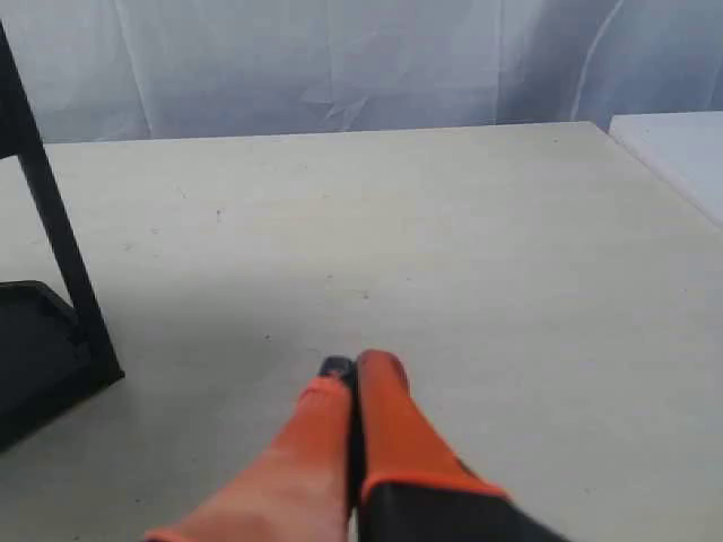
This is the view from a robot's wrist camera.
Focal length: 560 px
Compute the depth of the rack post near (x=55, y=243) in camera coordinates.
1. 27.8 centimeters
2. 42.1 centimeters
1.
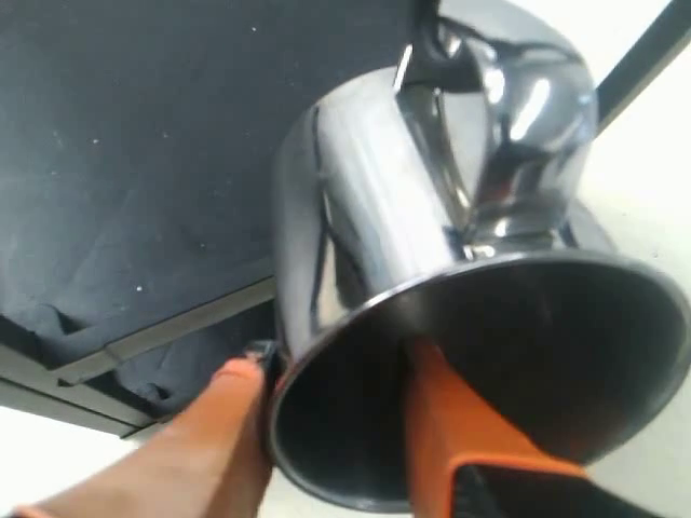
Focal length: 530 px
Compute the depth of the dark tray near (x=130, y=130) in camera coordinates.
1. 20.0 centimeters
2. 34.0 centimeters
1.
